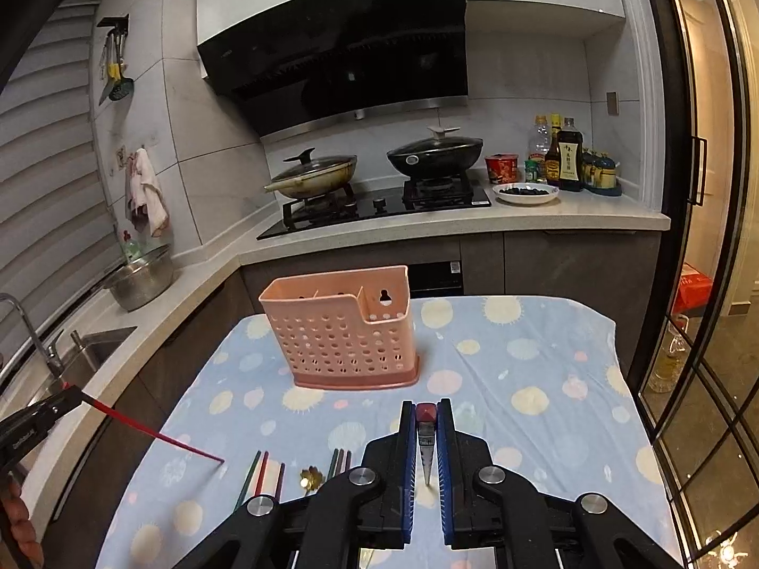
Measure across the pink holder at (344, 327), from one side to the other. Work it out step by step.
Physical span ≈ 15.7 cm
Edge pixels: (332, 272), (345, 389)
Span in the image = √((345 − 332)² + (389 − 272)²) = 118 px
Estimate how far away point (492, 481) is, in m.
0.070
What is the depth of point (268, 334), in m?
0.566
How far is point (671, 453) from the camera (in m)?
0.879
